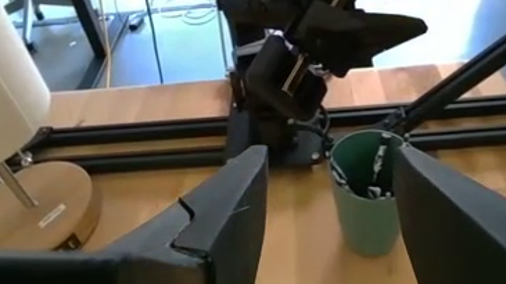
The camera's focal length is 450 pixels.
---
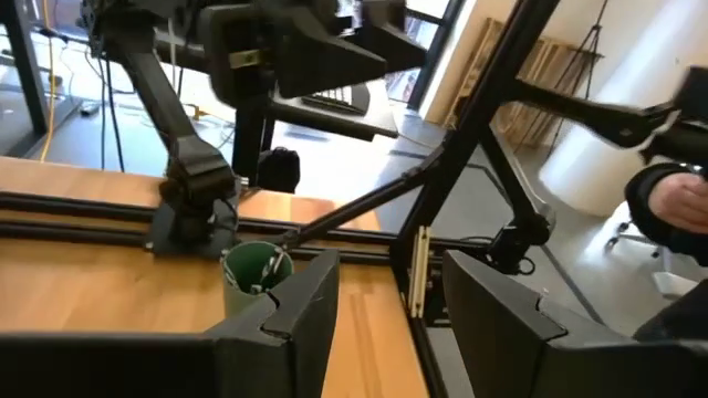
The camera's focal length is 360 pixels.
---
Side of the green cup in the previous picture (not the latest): right.
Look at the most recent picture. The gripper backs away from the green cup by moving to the right.
